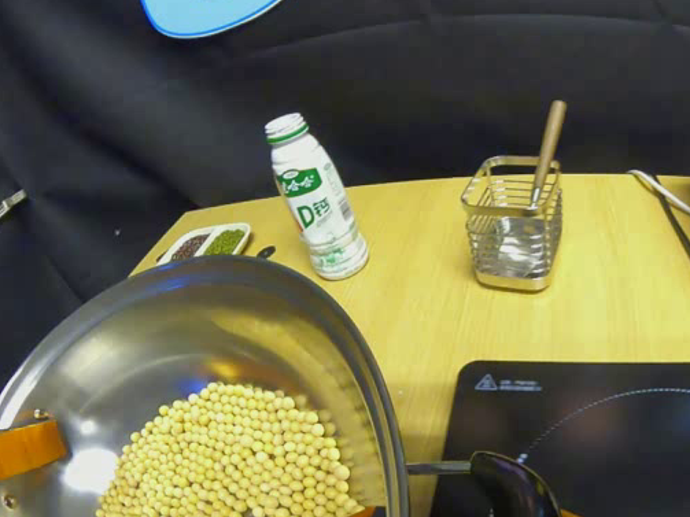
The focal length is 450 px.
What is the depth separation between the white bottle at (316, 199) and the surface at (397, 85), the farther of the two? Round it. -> About 0.21 m.
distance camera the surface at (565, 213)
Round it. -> About 0.47 m.
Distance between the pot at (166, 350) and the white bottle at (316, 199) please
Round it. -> About 0.24 m.
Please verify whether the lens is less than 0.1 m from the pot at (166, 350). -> No.
